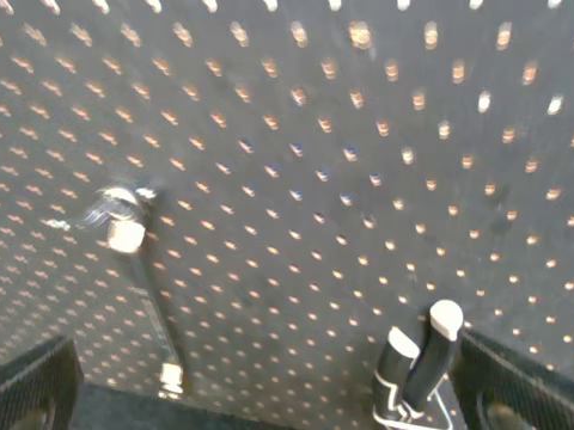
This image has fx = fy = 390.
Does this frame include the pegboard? Yep
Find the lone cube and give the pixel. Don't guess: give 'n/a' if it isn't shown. n/a
